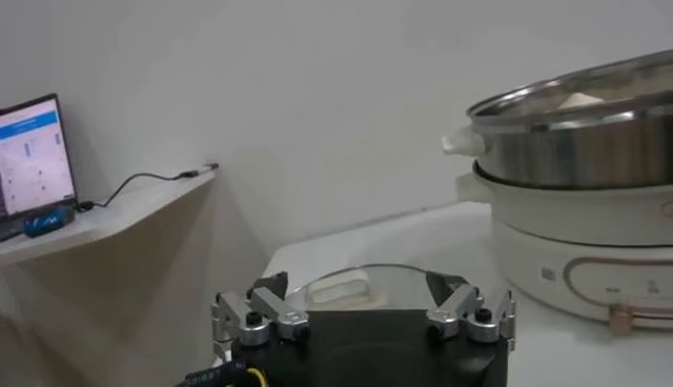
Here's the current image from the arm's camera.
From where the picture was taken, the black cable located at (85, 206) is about 64.9 centimeters away.
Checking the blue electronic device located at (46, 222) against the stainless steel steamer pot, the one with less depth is the stainless steel steamer pot.
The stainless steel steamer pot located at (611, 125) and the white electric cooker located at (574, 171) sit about 4.5 centimeters from each other.
